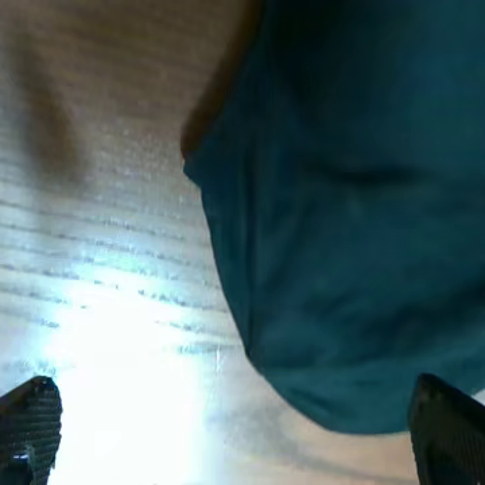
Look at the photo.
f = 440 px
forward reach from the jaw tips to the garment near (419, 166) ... 95 millimetres
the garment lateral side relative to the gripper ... right
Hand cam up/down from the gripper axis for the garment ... up
